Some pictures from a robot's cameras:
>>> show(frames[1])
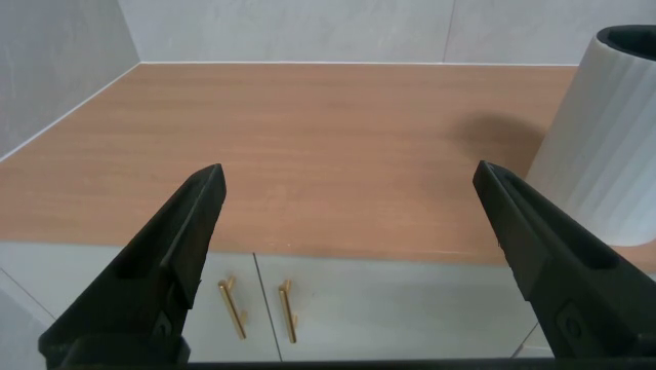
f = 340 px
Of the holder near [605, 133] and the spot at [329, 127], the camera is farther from the spot at [329, 127].
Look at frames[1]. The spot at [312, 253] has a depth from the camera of 38.9 centimeters.
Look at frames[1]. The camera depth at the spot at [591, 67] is 34.3 centimeters.
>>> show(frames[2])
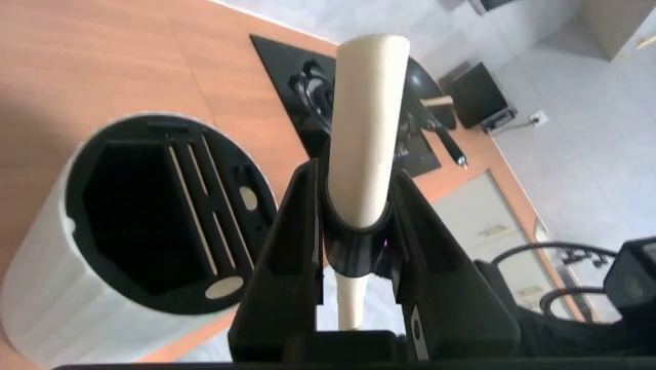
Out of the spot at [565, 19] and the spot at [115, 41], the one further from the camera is the spot at [565, 19].
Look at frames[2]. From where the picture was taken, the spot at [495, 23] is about 134.3 centimeters away.
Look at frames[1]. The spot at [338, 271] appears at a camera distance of 43.3 centimeters.
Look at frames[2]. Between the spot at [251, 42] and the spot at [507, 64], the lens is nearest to the spot at [251, 42].
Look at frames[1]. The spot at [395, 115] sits 64.3 centimeters from the camera.
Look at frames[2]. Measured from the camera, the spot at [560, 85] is 167.0 centimeters away.
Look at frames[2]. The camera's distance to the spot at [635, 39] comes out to 130.9 centimeters.
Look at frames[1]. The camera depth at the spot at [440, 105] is 67.6 centimeters.
